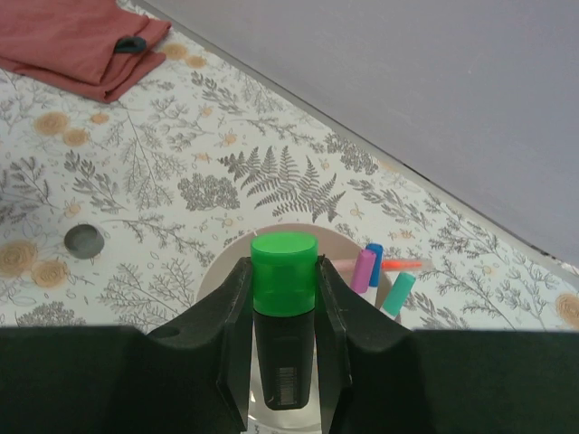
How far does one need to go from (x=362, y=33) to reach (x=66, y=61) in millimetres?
373

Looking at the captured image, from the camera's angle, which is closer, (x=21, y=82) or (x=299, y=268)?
(x=299, y=268)

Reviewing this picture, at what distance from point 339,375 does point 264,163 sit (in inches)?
15.16

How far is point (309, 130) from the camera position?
1.552 ft

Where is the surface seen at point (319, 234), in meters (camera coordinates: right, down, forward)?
(0.024, 0.011, 0.288)

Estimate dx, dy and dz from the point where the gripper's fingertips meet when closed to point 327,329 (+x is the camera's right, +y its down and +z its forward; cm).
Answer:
(1.1, 0.7, -6.3)

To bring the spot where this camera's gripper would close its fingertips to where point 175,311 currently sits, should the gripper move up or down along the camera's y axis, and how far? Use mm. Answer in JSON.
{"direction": "down", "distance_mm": 66}

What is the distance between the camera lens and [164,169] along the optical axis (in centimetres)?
41.6

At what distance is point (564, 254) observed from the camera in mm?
421

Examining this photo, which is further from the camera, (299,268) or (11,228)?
(11,228)

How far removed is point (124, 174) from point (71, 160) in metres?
0.066

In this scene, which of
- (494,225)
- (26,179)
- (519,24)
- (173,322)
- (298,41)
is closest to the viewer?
(173,322)

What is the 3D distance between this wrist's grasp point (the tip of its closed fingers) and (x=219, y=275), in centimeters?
13.1

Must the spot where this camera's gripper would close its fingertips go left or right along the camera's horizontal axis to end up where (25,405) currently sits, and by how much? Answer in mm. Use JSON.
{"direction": "left", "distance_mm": 21}

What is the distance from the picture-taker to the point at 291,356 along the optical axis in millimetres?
153

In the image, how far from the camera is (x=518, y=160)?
1.273ft

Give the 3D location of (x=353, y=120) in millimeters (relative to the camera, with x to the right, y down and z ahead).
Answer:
(88, -139, 493)

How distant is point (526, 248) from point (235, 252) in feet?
1.179

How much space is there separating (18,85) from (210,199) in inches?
12.31

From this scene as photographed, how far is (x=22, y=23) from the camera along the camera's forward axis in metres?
0.480

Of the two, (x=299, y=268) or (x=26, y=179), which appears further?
(x=26, y=179)

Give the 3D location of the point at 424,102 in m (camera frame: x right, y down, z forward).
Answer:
(0.158, -0.139, 0.415)

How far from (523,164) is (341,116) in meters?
0.232

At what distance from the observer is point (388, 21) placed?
38.4 centimetres

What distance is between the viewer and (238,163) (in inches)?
17.02

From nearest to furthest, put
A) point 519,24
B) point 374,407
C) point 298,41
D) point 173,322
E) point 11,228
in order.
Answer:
1. point 374,407
2. point 173,322
3. point 519,24
4. point 11,228
5. point 298,41

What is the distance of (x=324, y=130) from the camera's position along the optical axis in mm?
475
